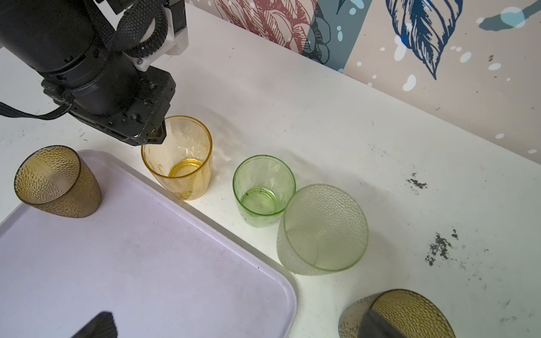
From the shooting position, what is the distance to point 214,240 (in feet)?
1.069

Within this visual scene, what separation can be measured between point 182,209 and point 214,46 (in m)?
0.329

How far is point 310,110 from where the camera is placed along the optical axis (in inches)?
17.80

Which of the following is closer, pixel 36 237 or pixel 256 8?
pixel 36 237

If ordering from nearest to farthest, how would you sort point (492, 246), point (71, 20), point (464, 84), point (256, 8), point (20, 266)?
point (71, 20), point (20, 266), point (492, 246), point (464, 84), point (256, 8)

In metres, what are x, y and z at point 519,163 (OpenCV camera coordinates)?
(0.389, -0.007, 0.452)

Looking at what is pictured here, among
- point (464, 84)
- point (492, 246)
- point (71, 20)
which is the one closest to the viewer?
point (71, 20)

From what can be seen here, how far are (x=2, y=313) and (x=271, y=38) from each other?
1.961ft

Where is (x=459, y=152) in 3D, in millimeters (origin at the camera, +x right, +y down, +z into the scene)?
(299, -24, 448)

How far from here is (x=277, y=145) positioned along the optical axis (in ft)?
1.348

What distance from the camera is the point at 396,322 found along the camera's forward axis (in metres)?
0.285

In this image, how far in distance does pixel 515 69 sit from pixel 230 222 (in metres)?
0.448

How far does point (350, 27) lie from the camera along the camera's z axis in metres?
0.462

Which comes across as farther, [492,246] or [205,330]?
[492,246]

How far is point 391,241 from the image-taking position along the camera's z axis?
1.192 ft

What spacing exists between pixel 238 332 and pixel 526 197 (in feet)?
1.508

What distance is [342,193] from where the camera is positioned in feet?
0.855

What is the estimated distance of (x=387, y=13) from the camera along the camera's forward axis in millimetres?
424

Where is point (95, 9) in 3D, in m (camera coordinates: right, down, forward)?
(-0.114, -0.097, 0.153)

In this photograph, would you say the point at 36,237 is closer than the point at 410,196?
Yes

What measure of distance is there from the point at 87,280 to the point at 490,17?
614mm

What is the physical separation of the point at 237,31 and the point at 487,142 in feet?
1.591

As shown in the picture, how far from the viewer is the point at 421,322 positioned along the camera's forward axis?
0.838 feet
